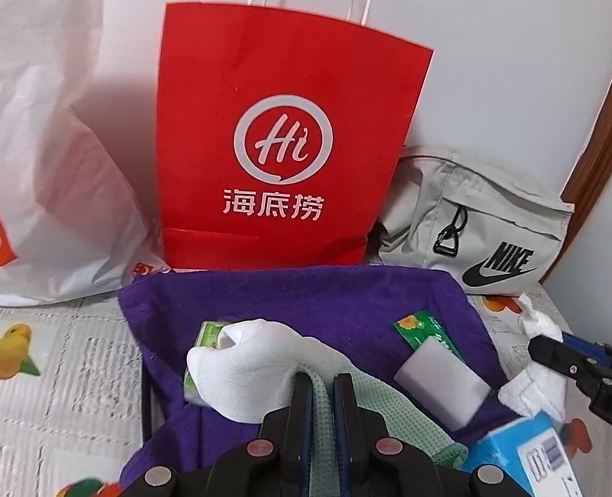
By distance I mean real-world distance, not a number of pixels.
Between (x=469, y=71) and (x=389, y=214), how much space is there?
9.86 inches

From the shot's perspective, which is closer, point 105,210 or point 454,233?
point 105,210

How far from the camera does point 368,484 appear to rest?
60 mm

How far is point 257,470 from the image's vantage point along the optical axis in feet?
0.207

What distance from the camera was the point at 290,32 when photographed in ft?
0.723

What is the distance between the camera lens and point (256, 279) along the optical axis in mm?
311

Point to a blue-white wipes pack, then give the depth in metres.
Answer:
[540,462], 0.171 metres

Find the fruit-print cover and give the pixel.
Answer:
(32, 409)

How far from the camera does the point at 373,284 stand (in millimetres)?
354

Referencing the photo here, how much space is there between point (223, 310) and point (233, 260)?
0.067 metres

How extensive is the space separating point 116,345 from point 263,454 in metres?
0.248

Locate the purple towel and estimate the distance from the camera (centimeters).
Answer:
(305, 313), 32.4 centimeters

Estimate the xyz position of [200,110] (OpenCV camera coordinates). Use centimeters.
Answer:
(-8.7, -11.8, 24.8)

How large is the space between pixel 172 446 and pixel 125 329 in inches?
5.07

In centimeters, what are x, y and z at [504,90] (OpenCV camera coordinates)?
(29.2, -25.5, 39.3)

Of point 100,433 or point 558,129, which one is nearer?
point 100,433

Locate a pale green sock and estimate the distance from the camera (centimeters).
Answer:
[323,442], 9.5 centimeters

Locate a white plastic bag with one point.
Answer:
(22, 153)

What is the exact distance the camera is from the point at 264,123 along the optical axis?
0.263 metres

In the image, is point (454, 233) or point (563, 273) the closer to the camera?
point (454, 233)

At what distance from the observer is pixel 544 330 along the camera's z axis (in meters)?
0.178

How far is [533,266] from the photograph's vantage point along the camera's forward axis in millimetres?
404

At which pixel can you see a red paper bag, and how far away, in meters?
(283, 143), 0.277 meters
